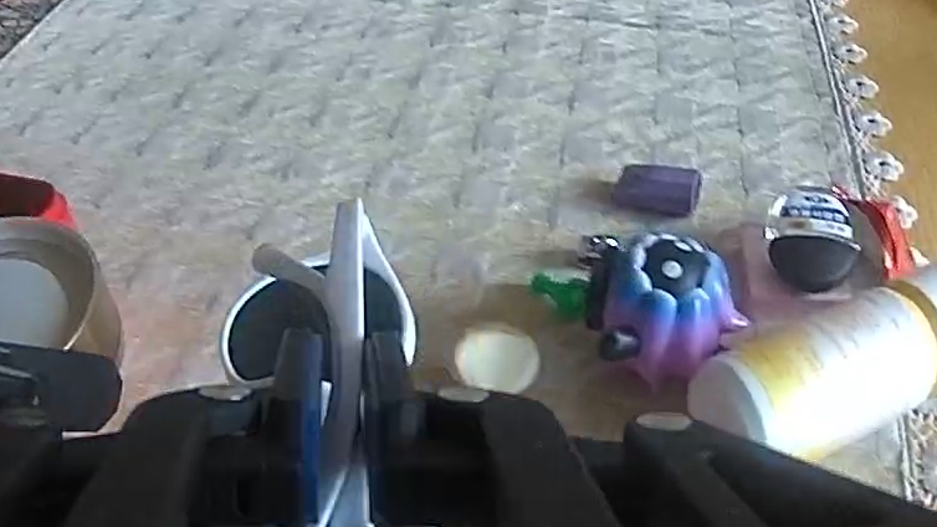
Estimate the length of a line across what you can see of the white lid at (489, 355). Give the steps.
Actual span ≈ 3.0 cm
Endpoints: (455, 351), (540, 363)
Span in the image = sqrt((540 - 455)^2 + (363 - 351)^2) = 86 px
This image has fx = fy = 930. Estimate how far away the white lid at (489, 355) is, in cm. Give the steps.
Distance = focal length * actual span / span in the image = 930 * 3.0 / 86 = 32.4 cm
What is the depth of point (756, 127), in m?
0.424
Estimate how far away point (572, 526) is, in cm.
6.8
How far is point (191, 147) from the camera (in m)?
0.478
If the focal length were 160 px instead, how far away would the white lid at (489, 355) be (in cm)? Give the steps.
Distance = focal length * actual span / span in the image = 160 * 3.0 / 86 = 5.6 cm
